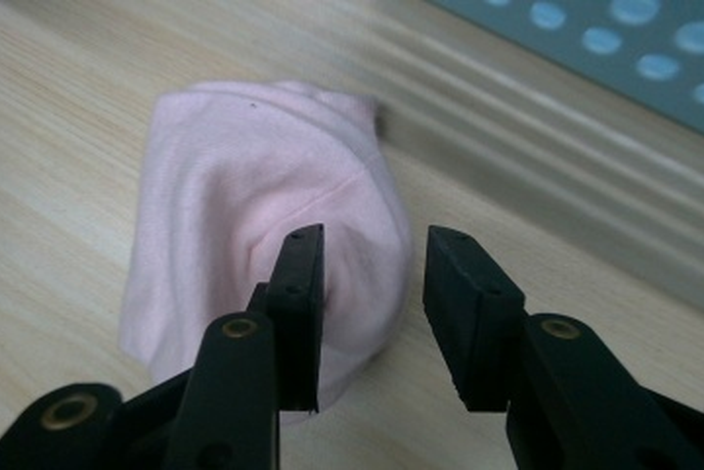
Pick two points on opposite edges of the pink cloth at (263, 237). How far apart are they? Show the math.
True size ≈ 8.3 cm
Edge pixels: (139, 217), (409, 261)
Size in pixels = √((409 - 139)² + (261 - 217)²) = 274 px
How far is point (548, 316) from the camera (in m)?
0.074
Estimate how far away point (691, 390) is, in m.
0.124
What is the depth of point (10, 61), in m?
0.159
